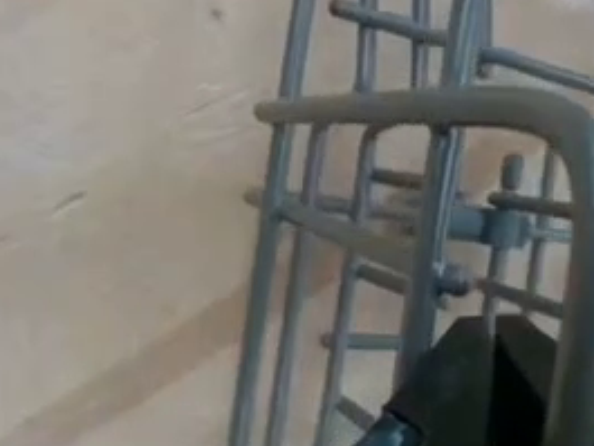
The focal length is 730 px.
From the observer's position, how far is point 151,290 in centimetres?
18.8

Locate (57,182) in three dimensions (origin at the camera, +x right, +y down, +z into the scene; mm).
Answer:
(-54, -9, 176)

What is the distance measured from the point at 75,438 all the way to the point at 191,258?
51 mm

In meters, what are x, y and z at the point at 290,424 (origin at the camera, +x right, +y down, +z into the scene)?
(-0.001, 0.057, 0.206)

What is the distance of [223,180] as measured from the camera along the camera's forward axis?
193mm

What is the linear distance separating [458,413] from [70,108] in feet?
0.434

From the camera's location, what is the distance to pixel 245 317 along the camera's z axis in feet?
0.649

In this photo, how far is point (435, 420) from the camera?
6.9 centimetres

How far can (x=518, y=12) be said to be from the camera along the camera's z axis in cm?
23.0

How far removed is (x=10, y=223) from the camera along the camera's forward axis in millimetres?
173

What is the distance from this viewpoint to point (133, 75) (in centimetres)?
18.0

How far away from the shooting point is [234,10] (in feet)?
0.620

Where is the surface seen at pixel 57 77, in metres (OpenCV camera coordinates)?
(-0.053, -0.033, 0.173)

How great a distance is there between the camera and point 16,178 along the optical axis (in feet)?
0.565

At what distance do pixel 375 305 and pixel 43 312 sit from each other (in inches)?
3.52

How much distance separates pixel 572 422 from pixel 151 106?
14.1 cm

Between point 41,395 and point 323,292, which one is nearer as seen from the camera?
point 41,395

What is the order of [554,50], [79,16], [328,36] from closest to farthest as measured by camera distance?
[79,16], [328,36], [554,50]

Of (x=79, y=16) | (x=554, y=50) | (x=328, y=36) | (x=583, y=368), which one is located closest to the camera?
(x=583, y=368)

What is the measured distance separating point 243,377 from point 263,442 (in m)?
0.021

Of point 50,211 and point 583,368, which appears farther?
point 50,211

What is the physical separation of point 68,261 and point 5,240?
0.014 metres
